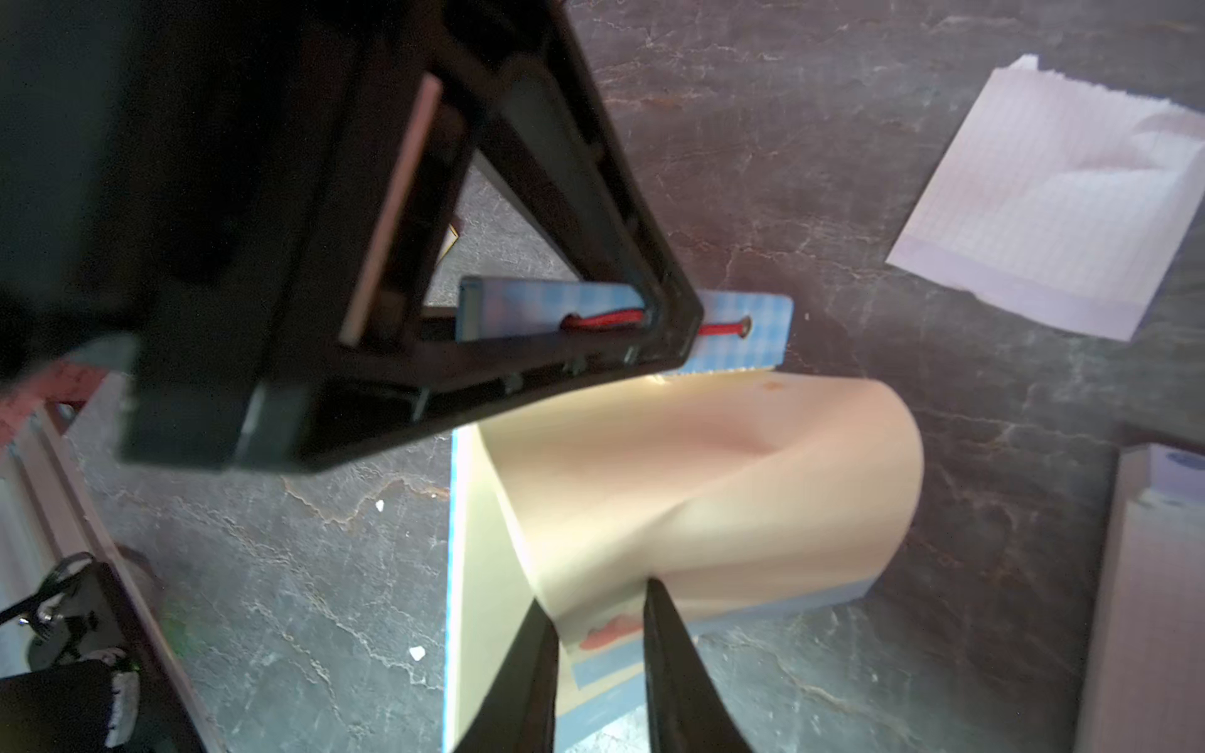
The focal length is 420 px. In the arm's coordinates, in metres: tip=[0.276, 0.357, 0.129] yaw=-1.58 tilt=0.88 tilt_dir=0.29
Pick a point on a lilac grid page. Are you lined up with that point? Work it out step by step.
Lilac grid page: at (1052, 215)
Where the gripper would land if lowered straight down: (597, 610)
Error right in the image ≈ 0.177 m
Error up in the image ≈ 0.144 m
Image right, in the arm's axes = (cos(yaw), sin(yaw)) = (cos(-1.58), sin(-1.58)) = (-0.009, -1.000)
Image up, in the arm's axes = (-sin(yaw), cos(yaw)) = (1.000, -0.009)
Move = error right × image right + error up × image up = 0.177 × (-0.009, -1.000) + 0.144 × (1.000, -0.009) = (0.142, -0.178) m
Target = tip + move = (0.276, 0.357) + (0.142, -0.178) = (0.418, 0.179) m
Distance to move = √(0.142² + (-0.178)²) = 0.228 m
Lined up (within 0.02 m)? 0.228 ≥ 0.02, so no
